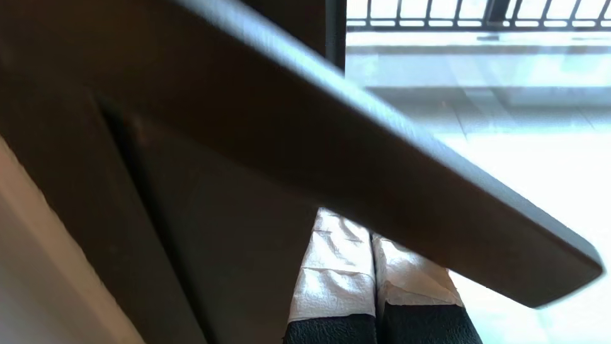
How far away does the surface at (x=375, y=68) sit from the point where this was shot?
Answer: Approximately 75.5 in.
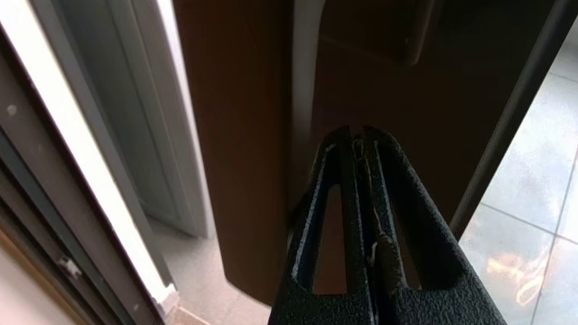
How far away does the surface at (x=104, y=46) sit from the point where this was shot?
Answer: Approximately 32.4 in.
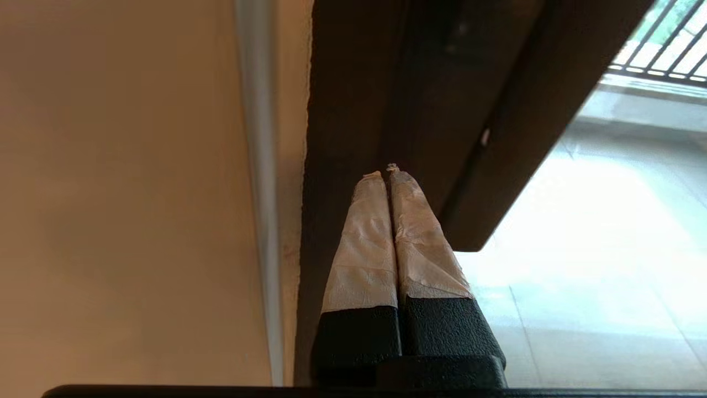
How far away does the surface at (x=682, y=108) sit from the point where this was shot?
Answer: Approximately 80.0 in.
